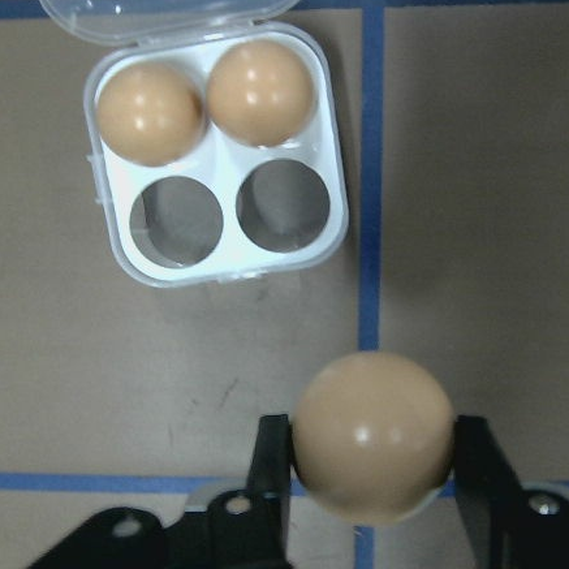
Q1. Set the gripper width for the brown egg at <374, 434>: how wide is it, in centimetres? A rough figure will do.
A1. 4

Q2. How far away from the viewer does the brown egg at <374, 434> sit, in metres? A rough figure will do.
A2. 0.13

